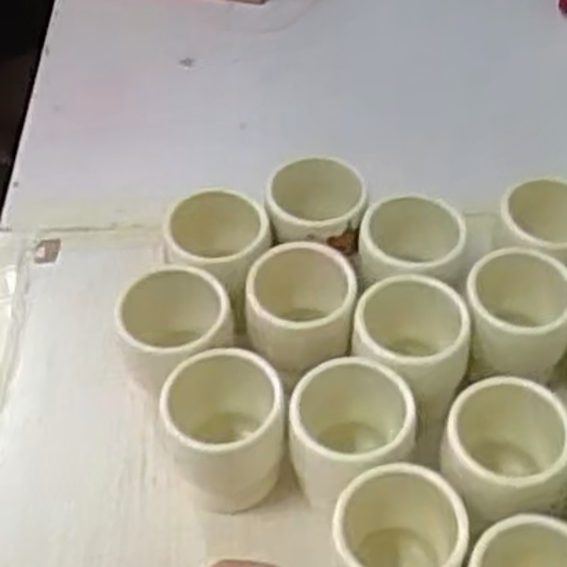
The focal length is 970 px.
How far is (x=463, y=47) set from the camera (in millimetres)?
948

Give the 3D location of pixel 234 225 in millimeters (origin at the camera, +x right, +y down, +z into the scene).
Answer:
(-37, -44, 736)

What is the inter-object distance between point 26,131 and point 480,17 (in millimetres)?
461

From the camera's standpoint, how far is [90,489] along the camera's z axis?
66.2cm

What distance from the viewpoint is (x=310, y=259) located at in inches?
26.57

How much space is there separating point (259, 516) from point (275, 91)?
0.423 m

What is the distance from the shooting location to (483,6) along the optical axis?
38.93 inches

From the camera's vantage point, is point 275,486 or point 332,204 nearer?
point 275,486

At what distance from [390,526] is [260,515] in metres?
0.089

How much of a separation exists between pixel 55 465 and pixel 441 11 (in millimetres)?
613

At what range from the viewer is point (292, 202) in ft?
2.414

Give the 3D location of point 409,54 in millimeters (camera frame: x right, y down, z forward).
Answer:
(126, -229, 958)

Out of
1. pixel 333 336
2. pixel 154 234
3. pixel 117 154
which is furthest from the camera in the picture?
pixel 117 154

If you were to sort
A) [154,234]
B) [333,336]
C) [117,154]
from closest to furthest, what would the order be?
[333,336]
[154,234]
[117,154]

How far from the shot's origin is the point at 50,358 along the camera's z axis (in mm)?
710

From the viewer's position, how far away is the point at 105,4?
1012mm

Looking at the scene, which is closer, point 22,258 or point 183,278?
point 183,278

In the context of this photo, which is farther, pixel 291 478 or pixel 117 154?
pixel 117 154

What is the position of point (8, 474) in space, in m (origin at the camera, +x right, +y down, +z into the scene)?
(-0.181, 0.126, 0.667)

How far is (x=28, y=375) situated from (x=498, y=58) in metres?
0.536

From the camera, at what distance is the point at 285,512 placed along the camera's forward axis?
63.6 cm

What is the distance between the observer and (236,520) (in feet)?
2.093

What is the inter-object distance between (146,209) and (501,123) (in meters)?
0.368
